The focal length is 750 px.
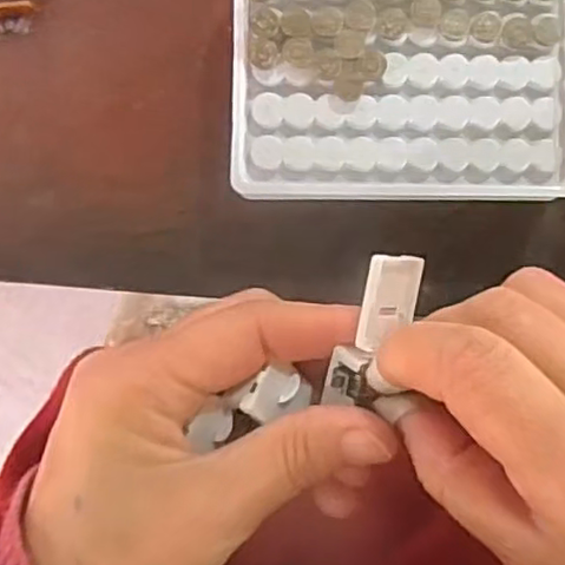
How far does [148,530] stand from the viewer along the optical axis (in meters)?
0.205

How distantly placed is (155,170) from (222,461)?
14.4 centimetres

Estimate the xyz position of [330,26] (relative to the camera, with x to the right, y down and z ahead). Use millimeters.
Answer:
(18, -95, 269)

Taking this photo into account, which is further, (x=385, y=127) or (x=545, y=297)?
(x=385, y=127)

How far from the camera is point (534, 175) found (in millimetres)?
271

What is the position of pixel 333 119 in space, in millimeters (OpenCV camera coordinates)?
(19, -61, 276)

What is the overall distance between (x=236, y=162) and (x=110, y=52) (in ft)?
0.271

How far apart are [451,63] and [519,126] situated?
0.035 metres

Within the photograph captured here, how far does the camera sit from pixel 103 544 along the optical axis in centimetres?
20.4

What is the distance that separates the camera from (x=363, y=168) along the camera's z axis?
0.278 metres

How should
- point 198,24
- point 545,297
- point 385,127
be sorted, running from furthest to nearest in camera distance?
point 198,24 → point 385,127 → point 545,297

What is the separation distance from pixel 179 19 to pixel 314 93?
0.074 meters

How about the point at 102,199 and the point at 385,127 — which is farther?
the point at 102,199

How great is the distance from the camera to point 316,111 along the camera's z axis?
0.277 metres

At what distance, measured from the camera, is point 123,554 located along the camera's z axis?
0.204 metres

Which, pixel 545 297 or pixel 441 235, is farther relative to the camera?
pixel 441 235

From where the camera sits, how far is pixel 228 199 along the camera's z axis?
311 millimetres

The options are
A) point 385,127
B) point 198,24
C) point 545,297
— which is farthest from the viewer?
point 198,24

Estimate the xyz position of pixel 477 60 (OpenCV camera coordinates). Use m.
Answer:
(0.073, -0.083, 0.269)

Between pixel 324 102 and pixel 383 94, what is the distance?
0.074ft

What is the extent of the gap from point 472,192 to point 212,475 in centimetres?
14.2

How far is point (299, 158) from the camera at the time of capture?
0.279m

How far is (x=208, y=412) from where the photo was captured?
0.739 feet
